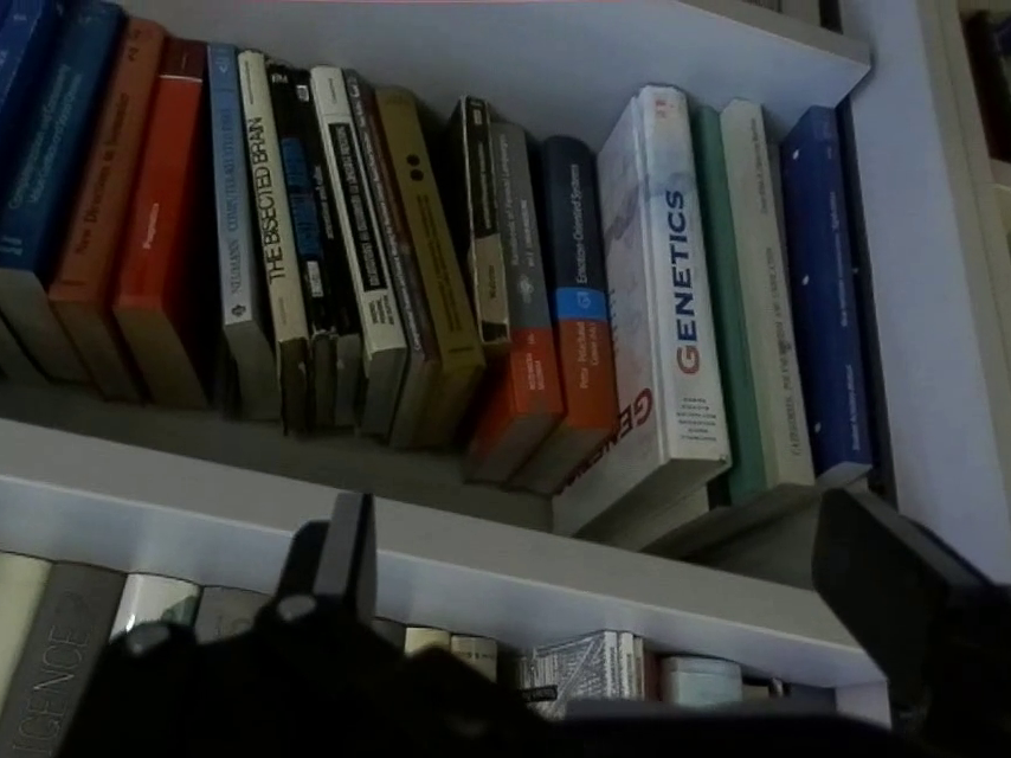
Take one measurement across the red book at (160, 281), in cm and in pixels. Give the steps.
Physical span ≈ 23.8 cm
Opposite edges: (160, 403), (161, 68)
Span in the image = √((161 - 160)² + (403 - 68)²) = 335 px
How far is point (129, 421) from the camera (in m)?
0.620
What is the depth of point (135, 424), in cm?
62.0
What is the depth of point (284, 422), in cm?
61.2
